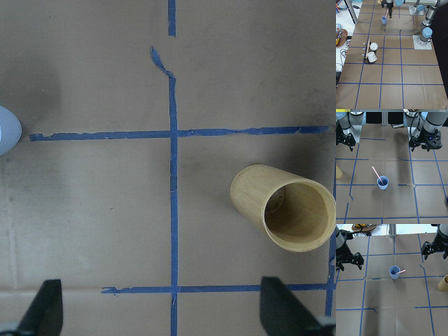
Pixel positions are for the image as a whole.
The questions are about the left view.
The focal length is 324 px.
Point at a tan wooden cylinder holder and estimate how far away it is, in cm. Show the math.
Location: (283, 207)
Edges: (245, 167), (327, 239)
Size in pixels = sqrt((327 - 245)^2 + (239 - 167)^2) = 109 px
True size ≈ 14.2 cm
Distance from the camera = focal length * true size / size in pixels = 324 * 14.2 / 109 = 42.2 cm
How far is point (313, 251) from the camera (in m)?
0.487
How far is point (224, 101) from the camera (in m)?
0.459
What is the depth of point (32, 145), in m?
0.474
